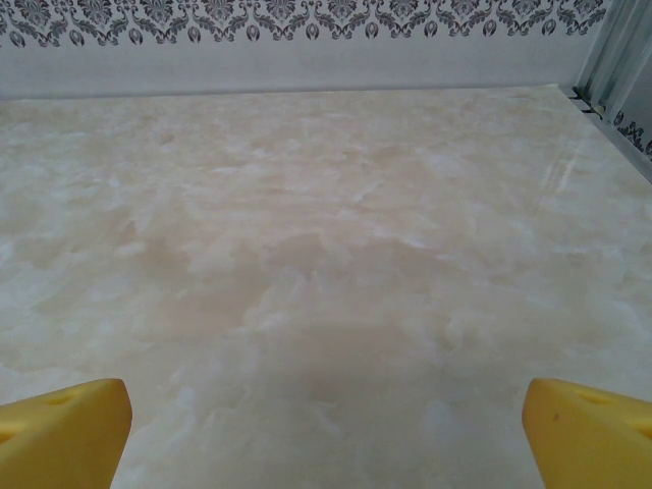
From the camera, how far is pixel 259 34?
403 mm

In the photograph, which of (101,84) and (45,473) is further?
(101,84)

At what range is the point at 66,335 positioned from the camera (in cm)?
20.7

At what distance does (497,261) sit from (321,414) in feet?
0.46

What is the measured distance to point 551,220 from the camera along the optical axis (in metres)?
0.26

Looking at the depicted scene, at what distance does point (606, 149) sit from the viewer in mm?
324

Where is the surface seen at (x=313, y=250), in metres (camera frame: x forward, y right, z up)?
(0.247, -0.008, -0.001)

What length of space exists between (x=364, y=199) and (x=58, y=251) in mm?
201

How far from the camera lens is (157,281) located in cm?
23.2

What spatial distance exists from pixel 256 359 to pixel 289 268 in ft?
0.20

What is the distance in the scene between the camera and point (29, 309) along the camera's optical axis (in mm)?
219

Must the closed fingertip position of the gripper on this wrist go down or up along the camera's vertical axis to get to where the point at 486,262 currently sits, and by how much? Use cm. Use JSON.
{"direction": "up", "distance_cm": 2.7}

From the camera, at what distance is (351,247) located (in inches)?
9.81

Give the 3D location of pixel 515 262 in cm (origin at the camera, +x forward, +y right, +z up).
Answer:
(23.9, 11.4, -0.8)

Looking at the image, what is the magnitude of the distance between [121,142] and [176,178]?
0.273 ft

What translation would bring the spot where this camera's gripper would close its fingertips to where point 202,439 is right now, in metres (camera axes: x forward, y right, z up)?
(0.077, -0.054, -0.046)

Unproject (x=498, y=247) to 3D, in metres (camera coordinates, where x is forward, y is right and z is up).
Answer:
(0.248, 0.107, 0.001)

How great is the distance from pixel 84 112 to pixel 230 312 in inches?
11.63

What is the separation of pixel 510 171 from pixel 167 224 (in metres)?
0.25

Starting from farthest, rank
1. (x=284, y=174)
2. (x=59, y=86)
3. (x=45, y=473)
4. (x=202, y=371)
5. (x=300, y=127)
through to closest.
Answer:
1. (x=59, y=86)
2. (x=300, y=127)
3. (x=284, y=174)
4. (x=202, y=371)
5. (x=45, y=473)

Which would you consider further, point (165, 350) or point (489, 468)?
point (165, 350)

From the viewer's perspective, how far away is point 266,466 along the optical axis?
16.2 cm

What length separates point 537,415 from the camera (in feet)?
0.29

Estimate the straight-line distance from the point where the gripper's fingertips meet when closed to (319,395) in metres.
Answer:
0.10

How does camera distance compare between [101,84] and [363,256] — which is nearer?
[363,256]

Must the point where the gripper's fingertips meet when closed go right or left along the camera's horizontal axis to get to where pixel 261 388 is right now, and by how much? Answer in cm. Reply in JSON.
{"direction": "left", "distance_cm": 3.1}

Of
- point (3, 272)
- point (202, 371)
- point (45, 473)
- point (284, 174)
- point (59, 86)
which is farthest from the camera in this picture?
point (59, 86)
